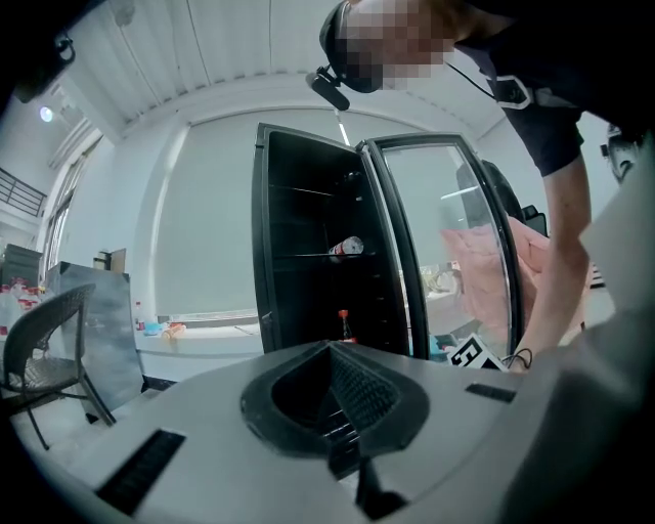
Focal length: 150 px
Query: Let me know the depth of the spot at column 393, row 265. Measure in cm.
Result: 44.4 cm
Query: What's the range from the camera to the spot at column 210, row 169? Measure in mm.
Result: 1101 mm
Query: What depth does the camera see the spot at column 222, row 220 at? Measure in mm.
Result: 1057 mm
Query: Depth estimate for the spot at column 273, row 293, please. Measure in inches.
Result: 10.7 in
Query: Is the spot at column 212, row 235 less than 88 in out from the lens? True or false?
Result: True
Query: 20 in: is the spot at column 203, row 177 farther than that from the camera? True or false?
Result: True
